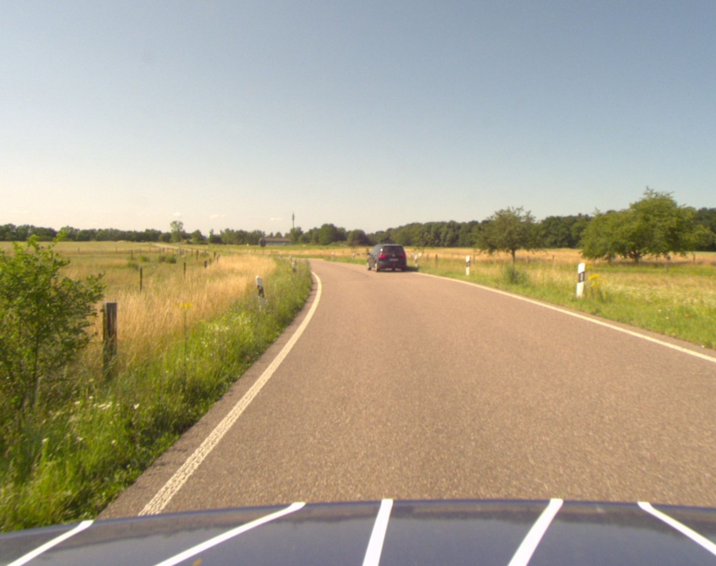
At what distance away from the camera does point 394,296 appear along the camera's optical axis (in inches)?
625

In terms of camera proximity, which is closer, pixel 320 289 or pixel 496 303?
pixel 496 303

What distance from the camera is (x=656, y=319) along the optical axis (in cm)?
909

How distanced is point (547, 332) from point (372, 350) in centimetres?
327

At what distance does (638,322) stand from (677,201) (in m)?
45.9

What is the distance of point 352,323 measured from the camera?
10.8 meters

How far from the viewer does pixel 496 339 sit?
8.37 meters

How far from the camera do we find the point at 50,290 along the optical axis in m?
5.43

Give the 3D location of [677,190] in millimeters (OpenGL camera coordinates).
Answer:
(31337, 8959, -46287)

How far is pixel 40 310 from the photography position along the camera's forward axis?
16.7 ft

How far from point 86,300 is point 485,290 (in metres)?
13.2

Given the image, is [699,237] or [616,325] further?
[699,237]

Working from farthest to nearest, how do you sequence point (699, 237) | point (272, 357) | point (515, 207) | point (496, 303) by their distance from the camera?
point (515, 207), point (699, 237), point (496, 303), point (272, 357)

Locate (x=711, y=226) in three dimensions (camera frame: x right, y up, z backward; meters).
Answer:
(34.36, 5.42, -45.80)

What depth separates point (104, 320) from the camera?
7052mm

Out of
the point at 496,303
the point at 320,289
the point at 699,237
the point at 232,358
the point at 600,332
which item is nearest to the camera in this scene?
the point at 232,358

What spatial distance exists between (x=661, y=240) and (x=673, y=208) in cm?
458

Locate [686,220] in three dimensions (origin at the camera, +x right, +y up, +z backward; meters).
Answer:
(31.85, 6.02, -45.87)

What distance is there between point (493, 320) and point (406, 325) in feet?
6.13

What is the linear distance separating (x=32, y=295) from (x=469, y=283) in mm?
16160

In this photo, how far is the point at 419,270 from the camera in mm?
28567

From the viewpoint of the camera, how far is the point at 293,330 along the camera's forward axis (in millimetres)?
10290
